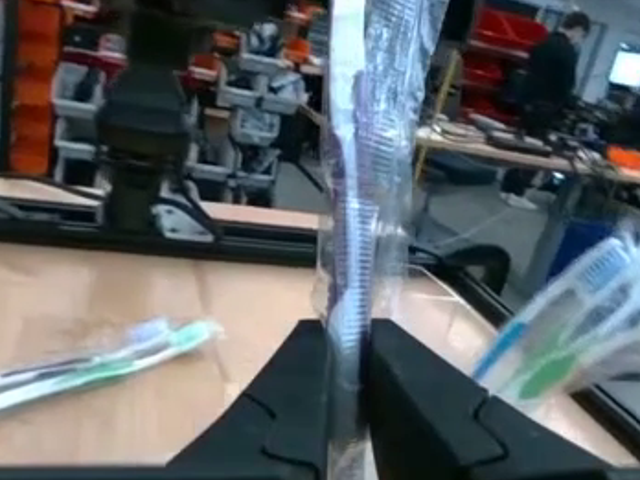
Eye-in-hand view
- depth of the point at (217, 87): 7 feet
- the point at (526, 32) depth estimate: 16 feet
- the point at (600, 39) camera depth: 16 feet
